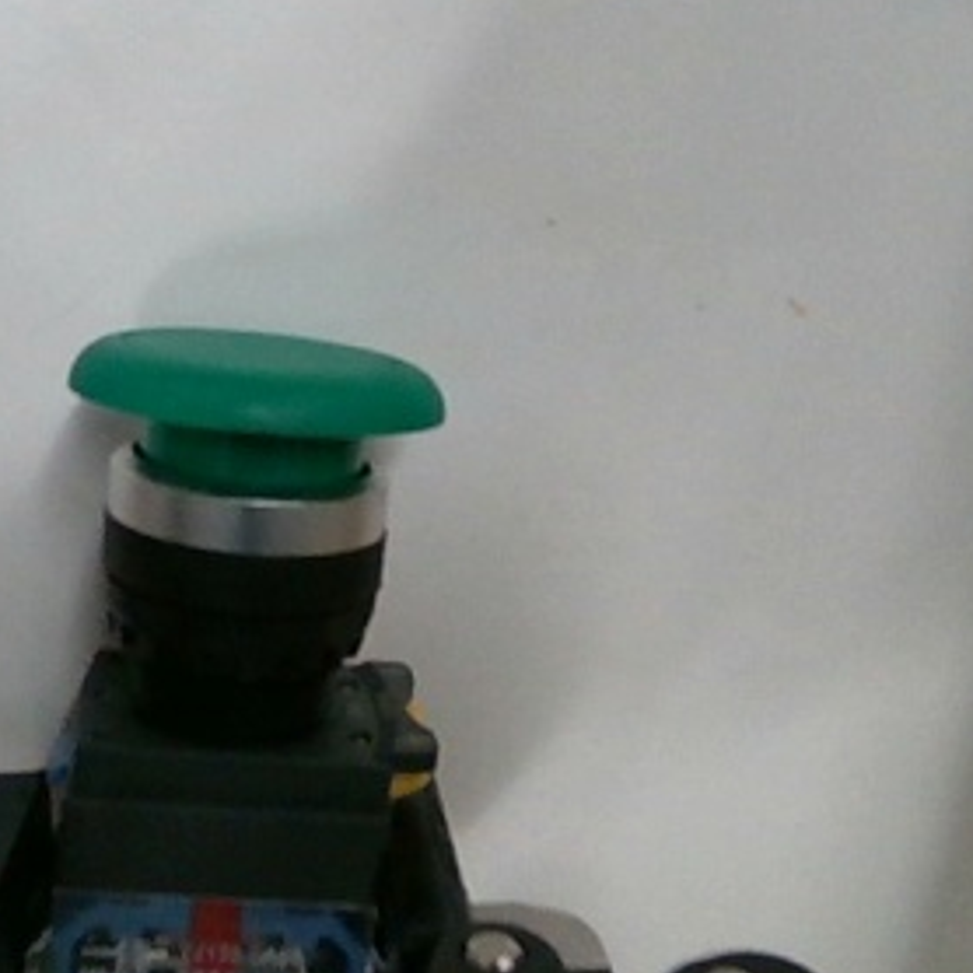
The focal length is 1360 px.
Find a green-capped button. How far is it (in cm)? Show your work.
Pixel: (257, 414)
Edge pixels: (120, 413), (442, 413)
Span in pixels = 442 − 120 = 322 px
Actual span ≈ 3.2 cm
Depth = focal length × actual span ÷ span in pixels = 1360 × 3.2 ÷ 322 = 13.5 cm
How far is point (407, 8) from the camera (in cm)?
16.0
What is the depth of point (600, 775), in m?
0.18
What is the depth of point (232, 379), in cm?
12.8
